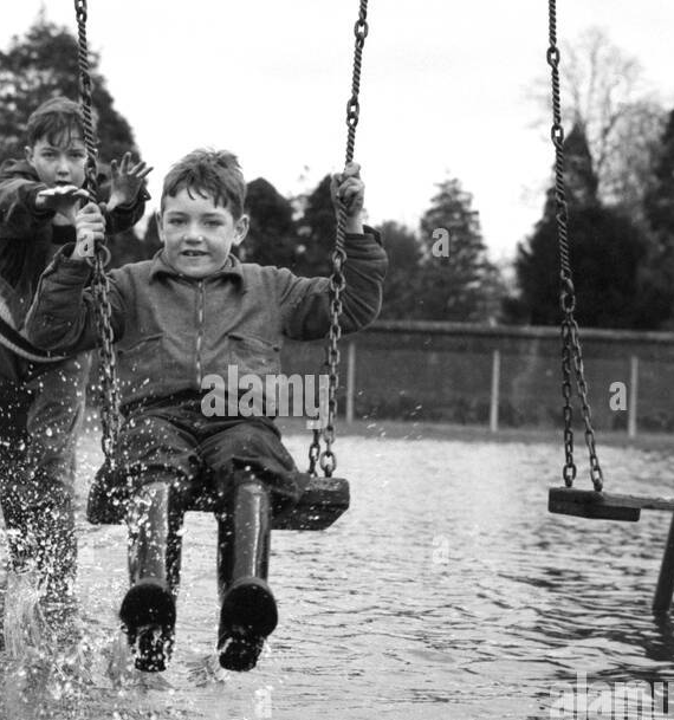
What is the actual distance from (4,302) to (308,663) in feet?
6.02

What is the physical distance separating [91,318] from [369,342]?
137 feet

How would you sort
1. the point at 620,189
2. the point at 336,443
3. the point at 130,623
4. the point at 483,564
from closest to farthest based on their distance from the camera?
the point at 130,623
the point at 483,564
the point at 336,443
the point at 620,189

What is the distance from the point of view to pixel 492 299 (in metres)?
67.8

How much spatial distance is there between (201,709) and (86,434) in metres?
23.4

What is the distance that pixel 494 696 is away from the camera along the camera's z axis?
27.9 feet

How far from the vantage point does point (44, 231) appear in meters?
8.82

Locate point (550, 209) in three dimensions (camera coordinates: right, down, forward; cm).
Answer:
(587, -413, 6598)

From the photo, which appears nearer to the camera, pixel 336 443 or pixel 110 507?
pixel 110 507

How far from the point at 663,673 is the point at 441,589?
9.93 feet

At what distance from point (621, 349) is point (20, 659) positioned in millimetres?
43401

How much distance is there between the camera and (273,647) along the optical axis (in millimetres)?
9553

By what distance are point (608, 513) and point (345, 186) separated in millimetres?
1771

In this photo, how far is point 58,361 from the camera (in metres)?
9.25

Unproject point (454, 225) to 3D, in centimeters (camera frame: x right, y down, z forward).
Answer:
(328, -376, 6689)

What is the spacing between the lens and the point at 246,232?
7649 mm

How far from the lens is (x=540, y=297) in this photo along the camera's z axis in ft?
202

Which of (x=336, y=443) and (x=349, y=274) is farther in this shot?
(x=336, y=443)

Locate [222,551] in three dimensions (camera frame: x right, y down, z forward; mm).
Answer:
(-326, 548, 6786)

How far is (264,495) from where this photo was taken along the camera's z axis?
6717mm

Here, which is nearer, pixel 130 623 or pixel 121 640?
pixel 130 623

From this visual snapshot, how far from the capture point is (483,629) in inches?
420

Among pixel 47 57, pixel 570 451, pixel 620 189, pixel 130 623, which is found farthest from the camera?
pixel 620 189
